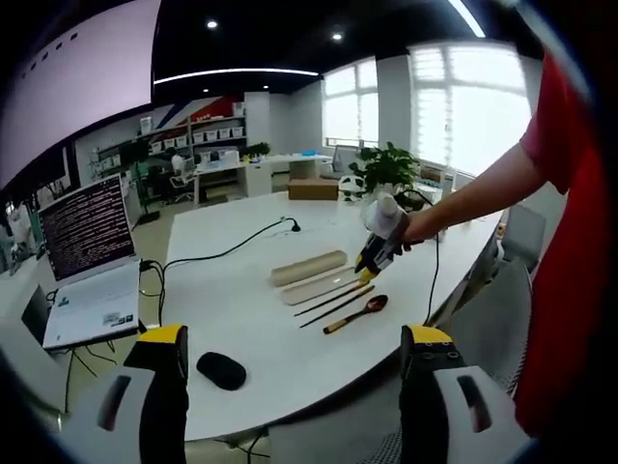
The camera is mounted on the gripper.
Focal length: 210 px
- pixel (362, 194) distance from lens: 117.6 centimeters
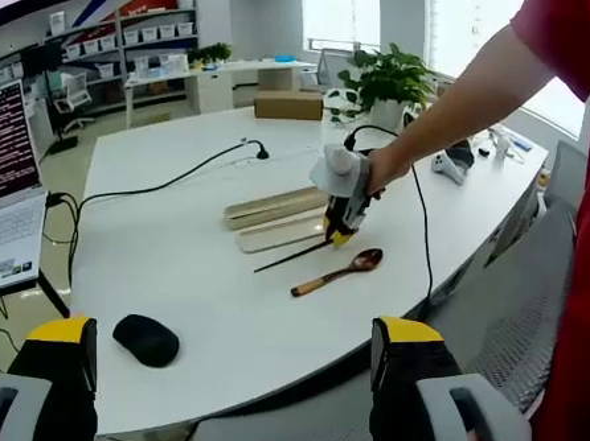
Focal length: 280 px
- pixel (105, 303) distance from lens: 38.5 centimeters
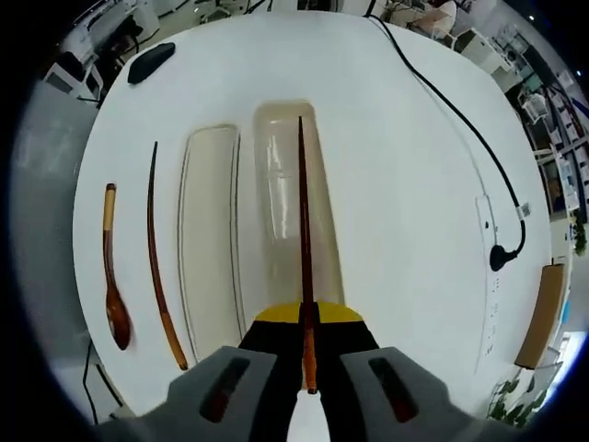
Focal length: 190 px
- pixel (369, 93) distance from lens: 20.3 centimeters
